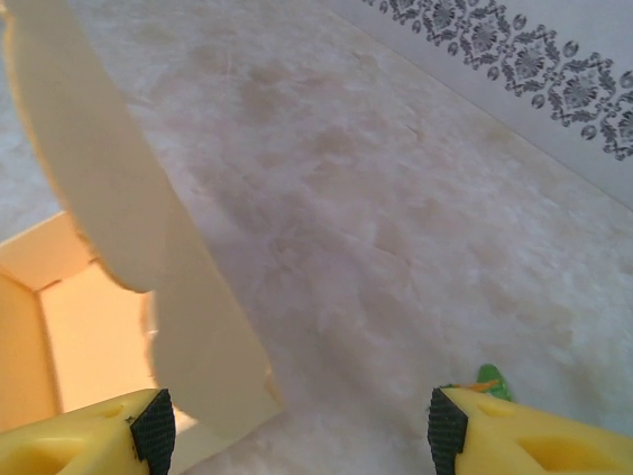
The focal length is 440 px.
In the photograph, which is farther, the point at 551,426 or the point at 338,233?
the point at 338,233

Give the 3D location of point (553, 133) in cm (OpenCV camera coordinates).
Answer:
(24.8, -10.9, 46.9)

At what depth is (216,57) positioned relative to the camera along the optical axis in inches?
19.80

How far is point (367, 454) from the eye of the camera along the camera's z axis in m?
0.240

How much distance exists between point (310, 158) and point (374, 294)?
15.3 centimetres

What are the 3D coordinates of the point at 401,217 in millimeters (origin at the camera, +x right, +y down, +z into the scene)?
(71, -17, 374)

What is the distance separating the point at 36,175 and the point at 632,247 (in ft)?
1.663

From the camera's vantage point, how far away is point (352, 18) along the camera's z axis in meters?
0.623

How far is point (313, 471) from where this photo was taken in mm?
229

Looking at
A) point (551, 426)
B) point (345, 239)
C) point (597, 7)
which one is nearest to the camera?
point (551, 426)

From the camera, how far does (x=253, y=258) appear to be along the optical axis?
317 mm

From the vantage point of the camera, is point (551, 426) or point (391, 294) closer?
point (551, 426)

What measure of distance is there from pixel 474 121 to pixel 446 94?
0.184 ft

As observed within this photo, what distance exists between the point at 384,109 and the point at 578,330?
288 mm

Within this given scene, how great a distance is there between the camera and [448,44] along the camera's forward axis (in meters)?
0.526

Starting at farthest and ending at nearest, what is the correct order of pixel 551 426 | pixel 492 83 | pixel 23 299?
pixel 492 83 → pixel 23 299 → pixel 551 426

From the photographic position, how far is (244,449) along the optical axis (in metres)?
0.229

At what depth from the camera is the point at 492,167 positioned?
44.5cm

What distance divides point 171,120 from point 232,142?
6.4 cm

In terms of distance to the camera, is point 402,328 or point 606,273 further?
point 606,273

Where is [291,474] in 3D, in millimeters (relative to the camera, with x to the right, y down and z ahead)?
(-13, 123, 226)

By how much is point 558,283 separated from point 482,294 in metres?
0.072

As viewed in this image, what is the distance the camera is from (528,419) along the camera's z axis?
75 millimetres
